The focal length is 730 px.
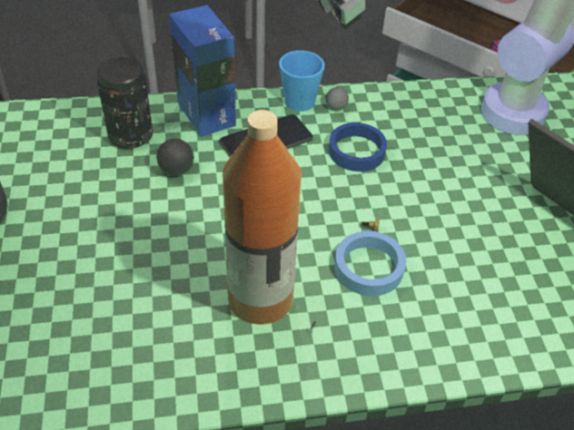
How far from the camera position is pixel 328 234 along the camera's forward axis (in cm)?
106.5

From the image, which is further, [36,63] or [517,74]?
[36,63]

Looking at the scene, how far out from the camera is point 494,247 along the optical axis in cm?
105.8

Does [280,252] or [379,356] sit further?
[379,356]

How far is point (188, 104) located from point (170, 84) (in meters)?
1.58

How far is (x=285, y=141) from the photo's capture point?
1.19 m

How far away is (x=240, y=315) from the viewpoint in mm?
955

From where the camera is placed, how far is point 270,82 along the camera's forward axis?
2.76m

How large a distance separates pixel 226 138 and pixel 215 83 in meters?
0.10

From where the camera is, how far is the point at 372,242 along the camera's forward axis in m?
1.04

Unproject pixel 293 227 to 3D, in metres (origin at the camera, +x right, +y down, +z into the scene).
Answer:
(0.008, 0.014, 0.846)

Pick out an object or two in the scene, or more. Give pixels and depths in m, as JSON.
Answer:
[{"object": "jar", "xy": [124, 102], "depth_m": 1.098}, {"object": "cup", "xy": [301, 87], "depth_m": 1.203}, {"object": "box", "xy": [203, 69], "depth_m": 1.106}]

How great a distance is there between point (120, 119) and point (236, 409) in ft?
1.61

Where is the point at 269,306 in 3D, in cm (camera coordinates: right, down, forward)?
(-2.2, 11.6, 92.8)

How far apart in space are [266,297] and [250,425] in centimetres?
15.5

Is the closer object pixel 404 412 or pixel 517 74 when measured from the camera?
pixel 404 412

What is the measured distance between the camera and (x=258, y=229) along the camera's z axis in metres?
0.82

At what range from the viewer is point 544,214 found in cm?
110.6
